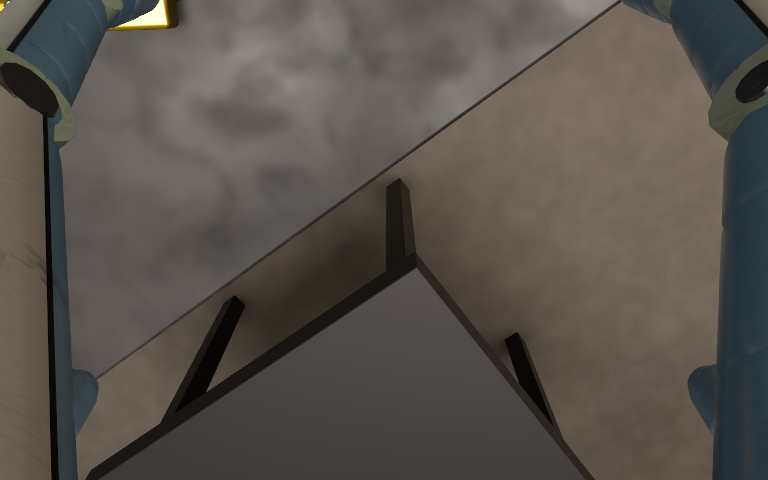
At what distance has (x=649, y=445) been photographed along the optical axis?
4.147ft

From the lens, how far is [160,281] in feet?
0.858

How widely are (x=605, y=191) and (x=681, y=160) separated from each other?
0.438 feet

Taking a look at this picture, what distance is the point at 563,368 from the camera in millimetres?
1195

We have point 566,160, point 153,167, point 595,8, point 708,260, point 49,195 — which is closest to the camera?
point 49,195

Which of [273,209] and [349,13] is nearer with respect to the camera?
[349,13]

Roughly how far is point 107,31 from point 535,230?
37.07 inches

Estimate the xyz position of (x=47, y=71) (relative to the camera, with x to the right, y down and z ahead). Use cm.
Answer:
(-4.2, -2.1, 7.6)

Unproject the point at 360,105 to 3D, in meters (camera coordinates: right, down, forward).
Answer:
(-0.009, -0.051, 0.233)

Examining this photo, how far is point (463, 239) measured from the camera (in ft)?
3.588

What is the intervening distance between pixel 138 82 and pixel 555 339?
106.0 centimetres

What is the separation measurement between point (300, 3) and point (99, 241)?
0.128 m

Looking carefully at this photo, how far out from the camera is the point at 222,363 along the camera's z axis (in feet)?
3.919

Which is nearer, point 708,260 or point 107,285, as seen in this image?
point 107,285

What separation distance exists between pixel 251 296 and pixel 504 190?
502 millimetres

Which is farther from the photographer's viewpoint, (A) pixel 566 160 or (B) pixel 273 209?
(A) pixel 566 160

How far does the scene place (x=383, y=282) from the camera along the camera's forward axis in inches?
24.02

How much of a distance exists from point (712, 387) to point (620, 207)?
0.959 meters

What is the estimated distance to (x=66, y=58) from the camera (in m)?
0.083

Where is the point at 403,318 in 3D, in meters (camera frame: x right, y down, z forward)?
(0.019, 0.078, 0.609)

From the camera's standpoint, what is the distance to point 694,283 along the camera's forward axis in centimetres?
112.4

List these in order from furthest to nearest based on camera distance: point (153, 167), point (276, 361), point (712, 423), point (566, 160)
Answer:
point (566, 160), point (276, 361), point (153, 167), point (712, 423)

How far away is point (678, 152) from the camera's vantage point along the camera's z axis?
40.64 inches
